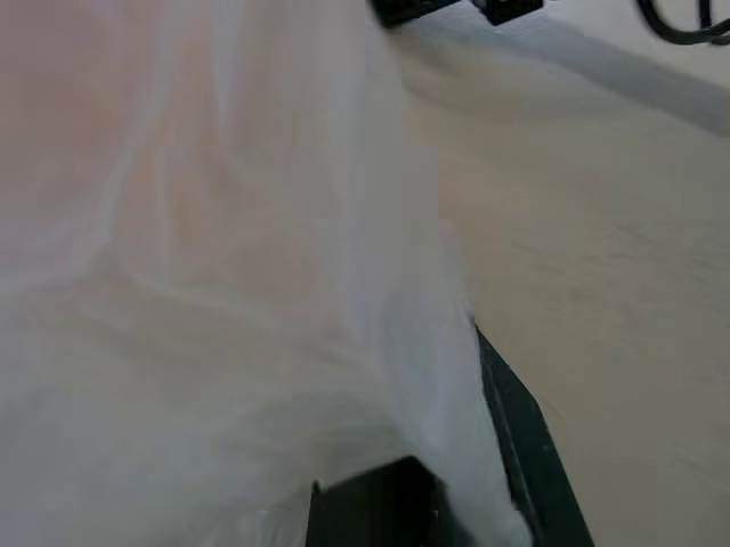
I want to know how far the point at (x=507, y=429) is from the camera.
~6.6 centimetres
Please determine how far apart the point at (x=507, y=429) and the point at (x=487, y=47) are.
~20.4 centimetres
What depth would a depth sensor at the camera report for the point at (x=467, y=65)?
~20.4 centimetres
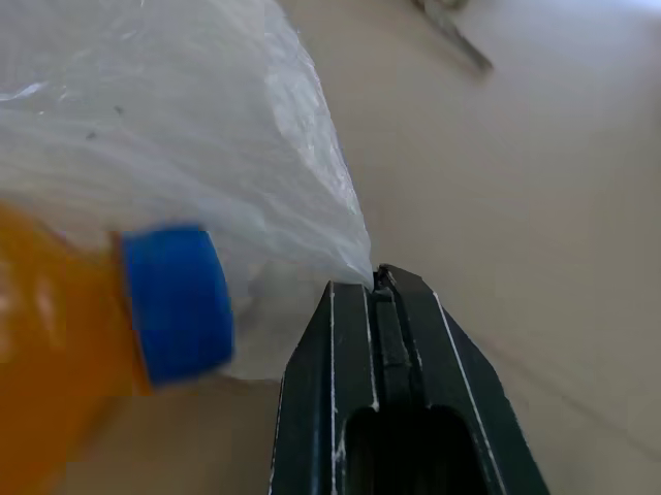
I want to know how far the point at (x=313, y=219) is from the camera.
~9.3 centimetres
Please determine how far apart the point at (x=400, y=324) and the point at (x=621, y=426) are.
~7.9 centimetres
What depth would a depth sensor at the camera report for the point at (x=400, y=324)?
~6.9 centimetres
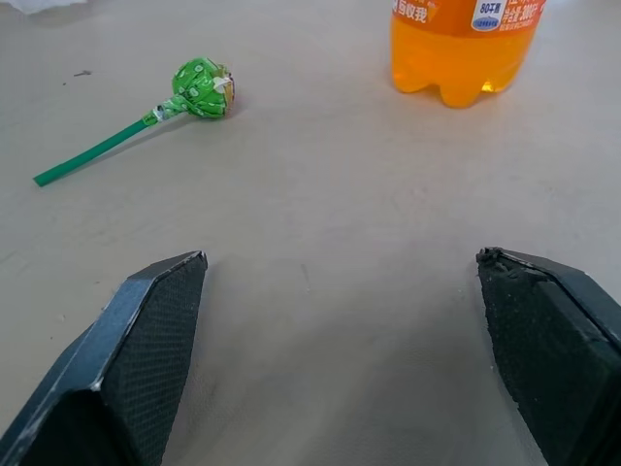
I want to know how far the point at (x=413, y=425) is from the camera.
~8.2 centimetres
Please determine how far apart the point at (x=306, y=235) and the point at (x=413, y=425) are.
~6.0 centimetres
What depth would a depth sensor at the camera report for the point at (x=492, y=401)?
~8.5 centimetres
